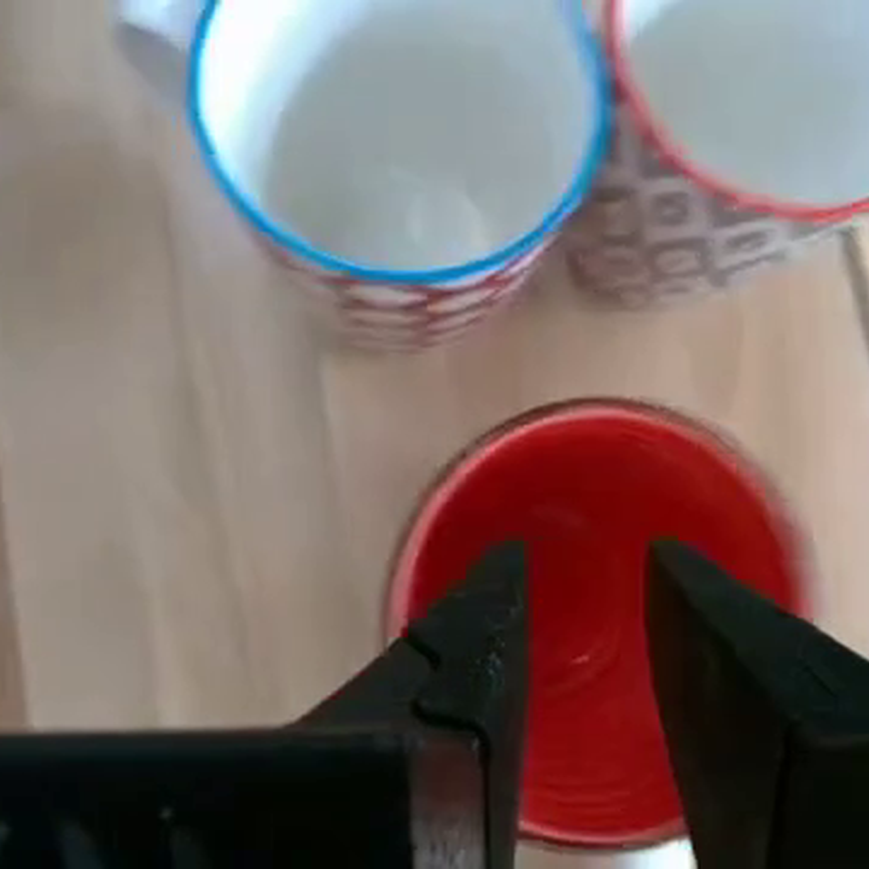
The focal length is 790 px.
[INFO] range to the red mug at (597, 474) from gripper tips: 65 millimetres
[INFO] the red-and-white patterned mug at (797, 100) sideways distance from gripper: right by 55 millimetres
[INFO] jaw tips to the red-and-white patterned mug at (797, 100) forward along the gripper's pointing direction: 105 millimetres
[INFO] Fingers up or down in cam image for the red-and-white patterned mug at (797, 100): up
